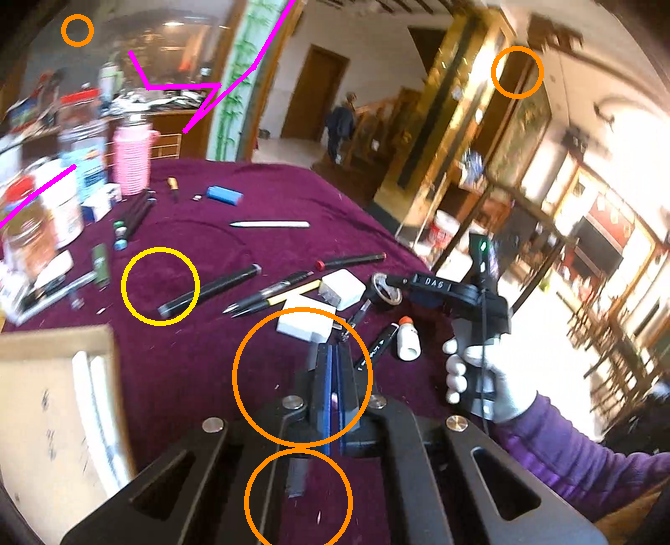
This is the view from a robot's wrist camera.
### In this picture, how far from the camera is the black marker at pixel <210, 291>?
Depth: 28.0 cm.

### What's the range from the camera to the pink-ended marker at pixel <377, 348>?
Looks like 29.8 cm.

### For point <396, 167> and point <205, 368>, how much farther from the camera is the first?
Depth difference is 197.5 cm.

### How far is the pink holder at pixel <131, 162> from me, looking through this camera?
Its depth is about 33.6 cm.

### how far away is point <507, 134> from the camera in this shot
The camera is 226.6 cm from point <507, 134>.

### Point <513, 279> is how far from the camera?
Depth: 274.8 cm.

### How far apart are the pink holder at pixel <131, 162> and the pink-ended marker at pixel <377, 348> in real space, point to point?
Roughly 53.4 cm in a straight line.

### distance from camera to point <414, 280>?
The camera is 30.1 cm from point <414, 280>.

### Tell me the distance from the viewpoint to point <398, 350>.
30.2 cm, roughly.

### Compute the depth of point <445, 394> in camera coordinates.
Roughly 28.1 cm.

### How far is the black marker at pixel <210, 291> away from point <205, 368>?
Around 9.8 cm, point to point.

